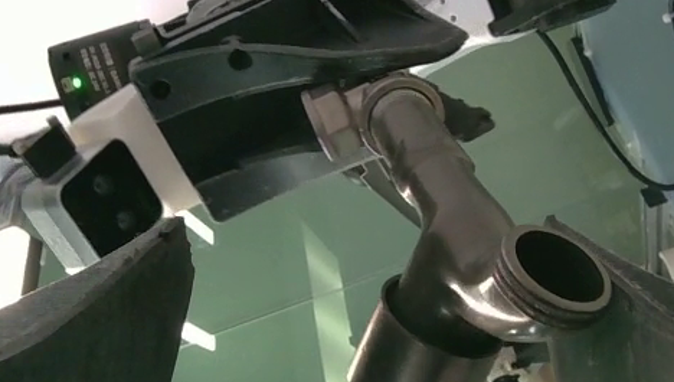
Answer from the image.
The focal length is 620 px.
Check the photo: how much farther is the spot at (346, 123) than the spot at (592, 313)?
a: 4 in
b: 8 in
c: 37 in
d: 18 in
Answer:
a
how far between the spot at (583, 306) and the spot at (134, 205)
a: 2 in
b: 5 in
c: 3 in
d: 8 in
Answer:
d
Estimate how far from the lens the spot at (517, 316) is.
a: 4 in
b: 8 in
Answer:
a
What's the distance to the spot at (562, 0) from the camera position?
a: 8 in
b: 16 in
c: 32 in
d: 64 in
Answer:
b
